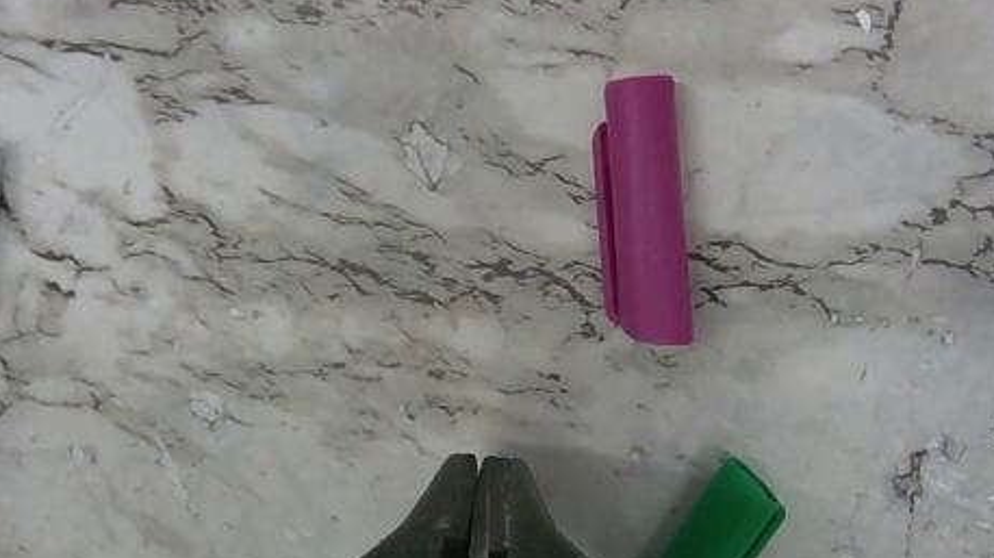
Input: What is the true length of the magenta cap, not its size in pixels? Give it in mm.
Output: about 40 mm
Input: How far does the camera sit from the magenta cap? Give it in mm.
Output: about 135 mm
